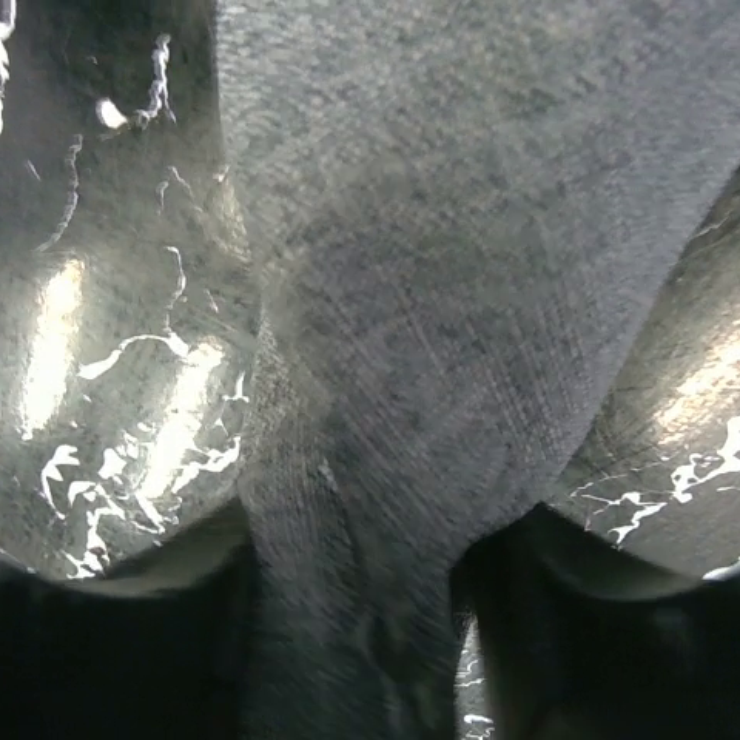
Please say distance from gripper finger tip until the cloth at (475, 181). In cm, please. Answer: 7.9
